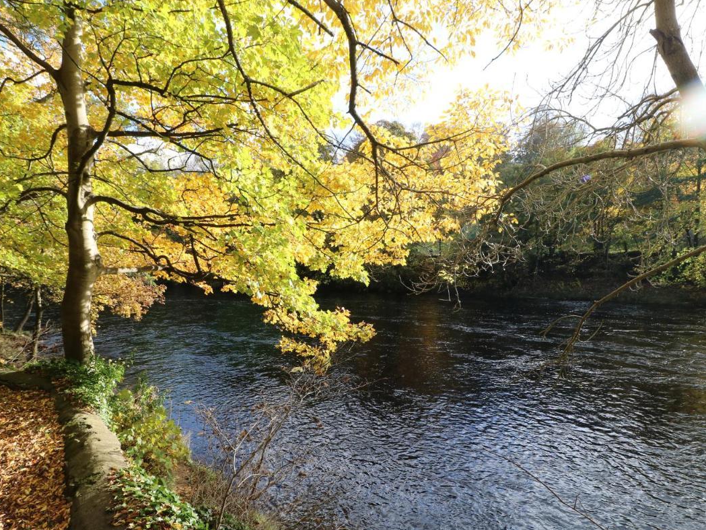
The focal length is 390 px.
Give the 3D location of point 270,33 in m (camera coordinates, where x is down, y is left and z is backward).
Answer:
(-2.54, 0.91, -4.38)

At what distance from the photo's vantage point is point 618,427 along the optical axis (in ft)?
31.8

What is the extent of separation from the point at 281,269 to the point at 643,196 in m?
25.4

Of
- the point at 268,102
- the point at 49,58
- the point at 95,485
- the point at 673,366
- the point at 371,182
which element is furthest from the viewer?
the point at 673,366

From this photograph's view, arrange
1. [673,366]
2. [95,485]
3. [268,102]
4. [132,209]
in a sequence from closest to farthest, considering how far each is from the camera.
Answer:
[95,485] < [268,102] < [132,209] < [673,366]

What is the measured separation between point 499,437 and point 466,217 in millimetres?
7957

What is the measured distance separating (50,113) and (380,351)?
42.8ft

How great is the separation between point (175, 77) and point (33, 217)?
17.8ft

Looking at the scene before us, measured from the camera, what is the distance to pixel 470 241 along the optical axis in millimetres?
3600

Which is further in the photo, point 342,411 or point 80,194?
point 342,411

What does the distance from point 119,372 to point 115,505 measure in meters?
4.61

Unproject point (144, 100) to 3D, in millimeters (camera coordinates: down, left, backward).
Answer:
(-3039, 3864, -7289)

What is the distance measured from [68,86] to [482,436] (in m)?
11.2

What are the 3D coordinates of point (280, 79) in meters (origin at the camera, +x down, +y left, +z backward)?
(-2.32, 0.91, -4.96)

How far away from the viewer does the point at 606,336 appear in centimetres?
1758

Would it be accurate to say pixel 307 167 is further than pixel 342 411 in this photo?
No

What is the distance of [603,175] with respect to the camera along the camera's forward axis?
340cm

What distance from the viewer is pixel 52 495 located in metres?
4.02

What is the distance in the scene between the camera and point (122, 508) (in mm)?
3611

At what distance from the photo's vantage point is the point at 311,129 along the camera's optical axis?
19.2 feet

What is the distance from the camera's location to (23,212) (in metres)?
7.58

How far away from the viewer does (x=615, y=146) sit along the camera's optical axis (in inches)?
154
